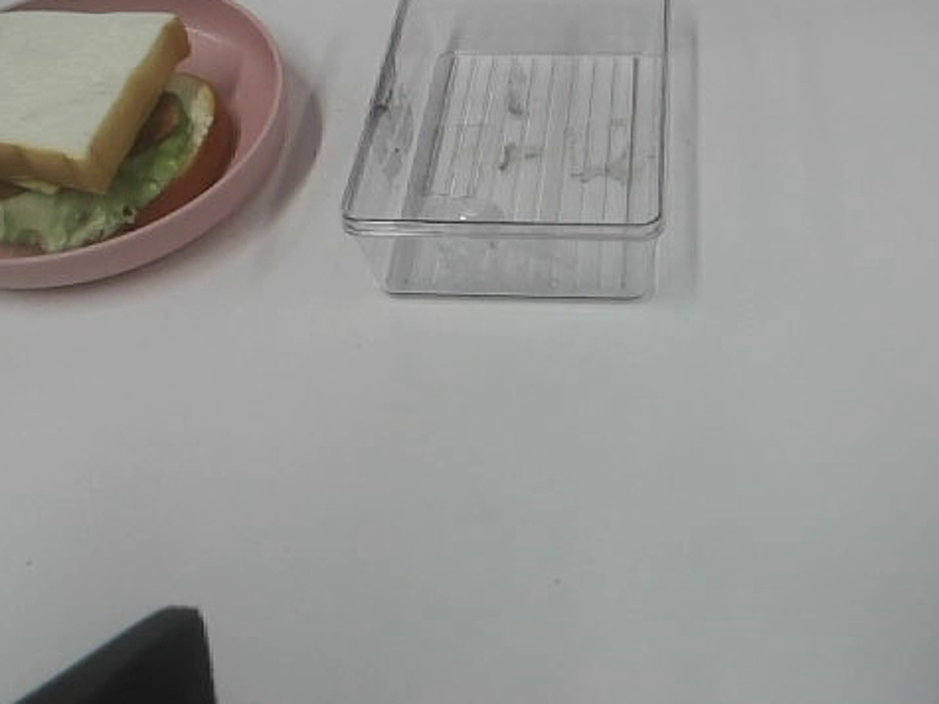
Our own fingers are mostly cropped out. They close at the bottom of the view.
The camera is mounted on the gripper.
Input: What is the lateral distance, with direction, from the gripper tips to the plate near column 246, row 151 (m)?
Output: Left 0.154m
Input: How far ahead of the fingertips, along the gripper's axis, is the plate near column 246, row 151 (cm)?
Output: 39.8cm
